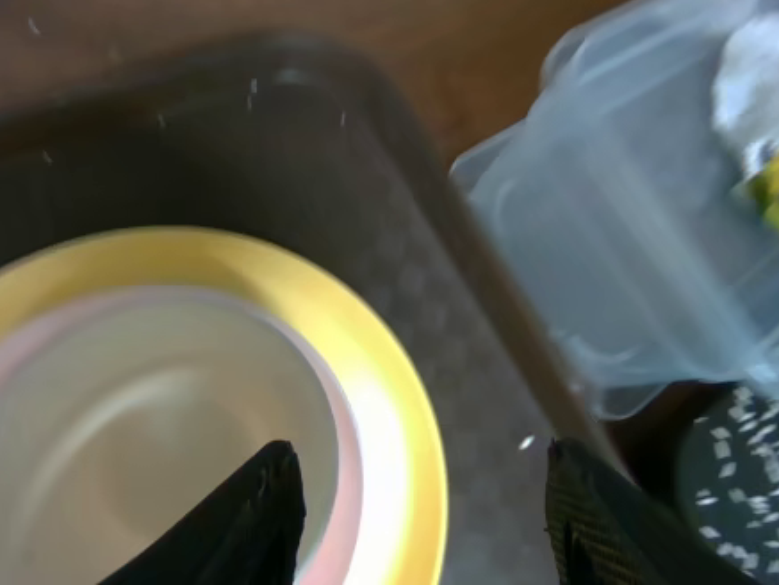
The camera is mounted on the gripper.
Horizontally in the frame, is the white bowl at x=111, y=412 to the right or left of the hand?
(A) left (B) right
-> A
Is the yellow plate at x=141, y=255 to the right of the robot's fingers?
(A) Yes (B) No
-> B
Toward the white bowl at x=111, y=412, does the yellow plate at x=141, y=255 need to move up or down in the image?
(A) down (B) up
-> A
